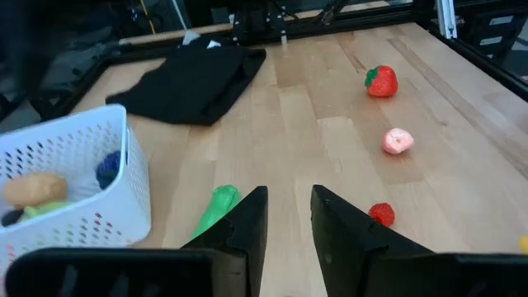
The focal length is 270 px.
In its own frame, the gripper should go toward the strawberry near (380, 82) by 0.152 m to the right and 0.018 m up.
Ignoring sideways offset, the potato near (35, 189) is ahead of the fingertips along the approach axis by 0.167 m.
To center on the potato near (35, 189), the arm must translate left.
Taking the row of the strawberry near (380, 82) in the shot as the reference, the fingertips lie below it.
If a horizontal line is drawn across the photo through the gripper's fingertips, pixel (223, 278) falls below it.
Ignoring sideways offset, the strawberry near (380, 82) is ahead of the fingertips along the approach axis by 0.296 m.
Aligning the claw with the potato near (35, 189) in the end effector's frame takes 0.270 m to the left and 0.086 m down.
